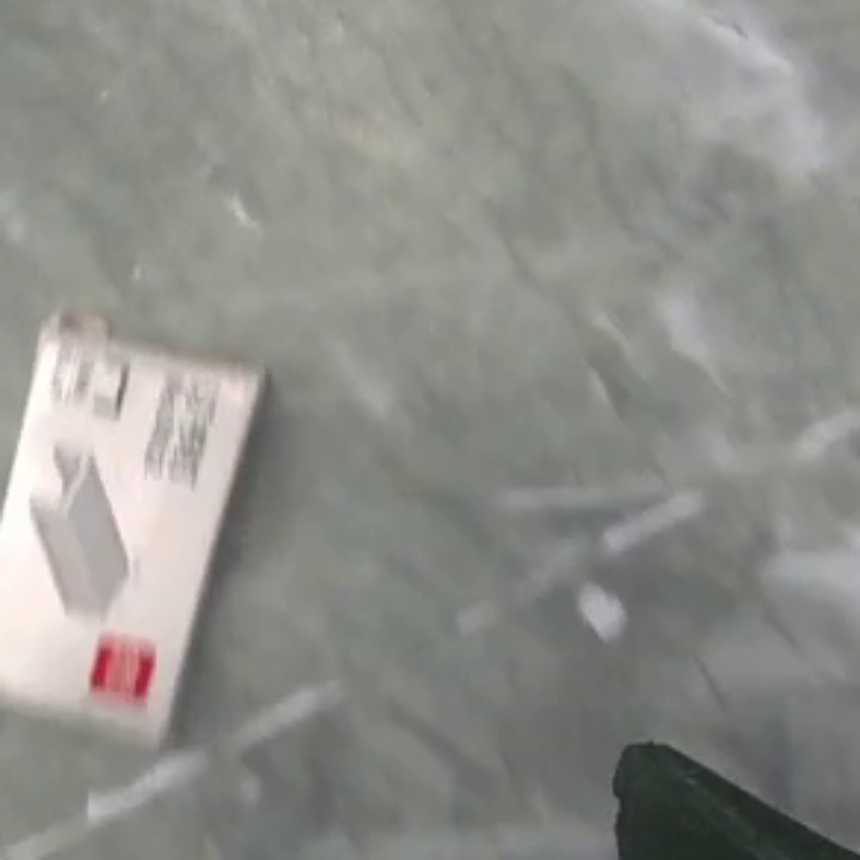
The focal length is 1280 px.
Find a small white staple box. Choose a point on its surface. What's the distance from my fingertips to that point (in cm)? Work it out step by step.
Where the fingertips would meet: at (238, 764), depth ≈ 14.9 cm
Small white staple box: at (139, 416), depth ≈ 17.5 cm
Forward = object depth − fingertip depth = 17.5 − 14.9 = 2.6 cm
Right of the fingertips ≈ -1.4 cm
Down from the fingertips ≈ -4.4 cm
Total distance = √(forward² + right² + down²) = √(2.6² + (-1.4)² + (-4.4)²) = 5.3 cm
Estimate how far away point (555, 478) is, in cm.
18.8
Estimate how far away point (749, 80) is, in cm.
17.4
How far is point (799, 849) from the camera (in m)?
0.10
